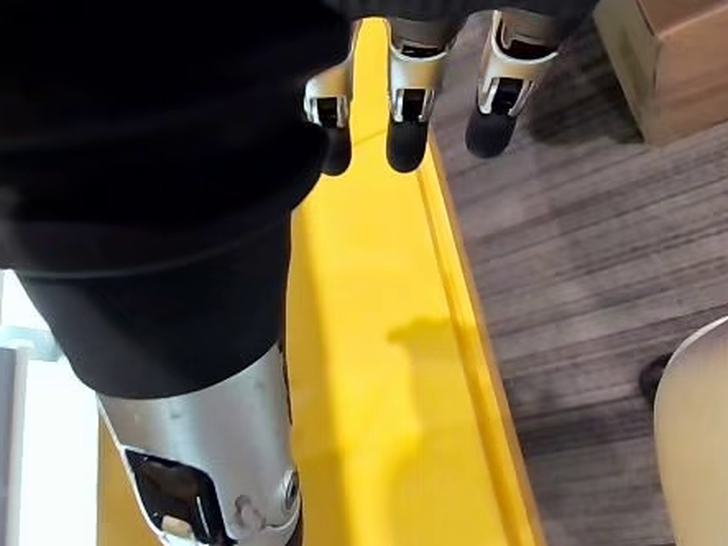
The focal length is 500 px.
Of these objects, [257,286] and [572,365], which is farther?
[572,365]

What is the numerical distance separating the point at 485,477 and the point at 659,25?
433 mm

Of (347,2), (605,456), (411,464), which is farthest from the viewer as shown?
(605,456)

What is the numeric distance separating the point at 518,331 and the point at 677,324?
0.162 m

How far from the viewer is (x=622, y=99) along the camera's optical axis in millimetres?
665

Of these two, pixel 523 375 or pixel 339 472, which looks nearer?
pixel 339 472

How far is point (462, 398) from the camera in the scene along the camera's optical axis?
0.378 metres

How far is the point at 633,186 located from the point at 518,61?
1.844 ft

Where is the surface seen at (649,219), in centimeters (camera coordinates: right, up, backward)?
(33.0, 6.2, -60.2)

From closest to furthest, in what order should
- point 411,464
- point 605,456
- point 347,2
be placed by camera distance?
1. point 347,2
2. point 411,464
3. point 605,456

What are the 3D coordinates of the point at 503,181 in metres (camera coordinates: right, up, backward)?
(0.187, 0.123, -0.689)

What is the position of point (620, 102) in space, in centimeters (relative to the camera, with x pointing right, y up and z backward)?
(32.6, 21.8, -66.4)

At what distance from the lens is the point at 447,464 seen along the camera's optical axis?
14.36 inches

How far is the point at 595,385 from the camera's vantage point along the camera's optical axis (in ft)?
1.870

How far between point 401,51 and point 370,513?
0.332m

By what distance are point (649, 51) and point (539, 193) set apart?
0.198 m

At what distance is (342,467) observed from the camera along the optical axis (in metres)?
0.395

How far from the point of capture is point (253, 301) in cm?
5.8

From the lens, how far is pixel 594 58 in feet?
2.281

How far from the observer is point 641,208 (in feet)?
1.997

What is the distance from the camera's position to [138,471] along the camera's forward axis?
6.5cm

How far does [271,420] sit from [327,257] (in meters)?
0.400

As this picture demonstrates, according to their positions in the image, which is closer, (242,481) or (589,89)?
(242,481)
